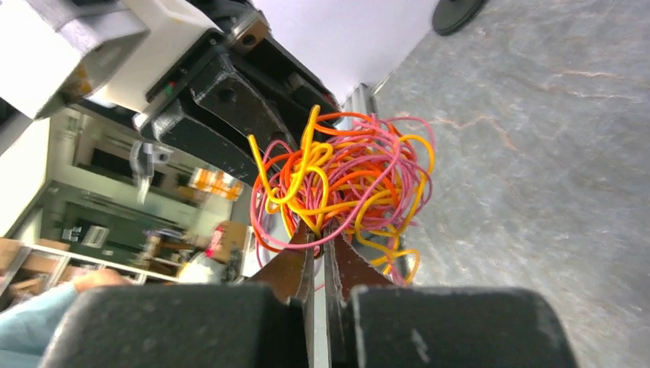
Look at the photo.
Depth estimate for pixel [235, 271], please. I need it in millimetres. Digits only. 1941
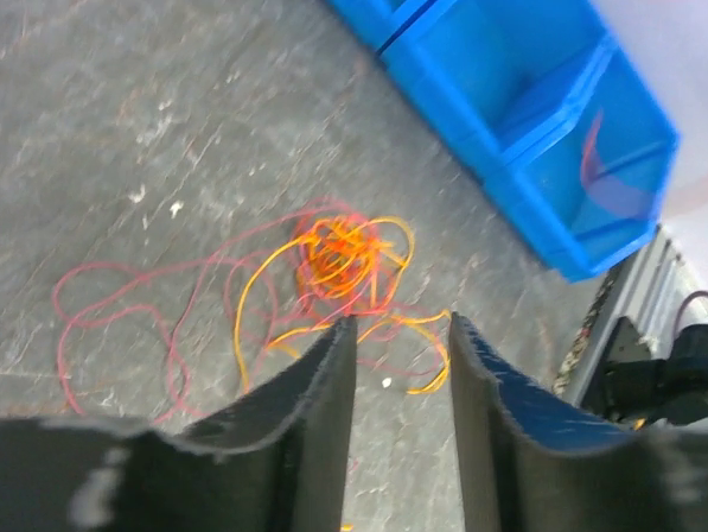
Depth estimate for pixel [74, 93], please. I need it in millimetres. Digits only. 346
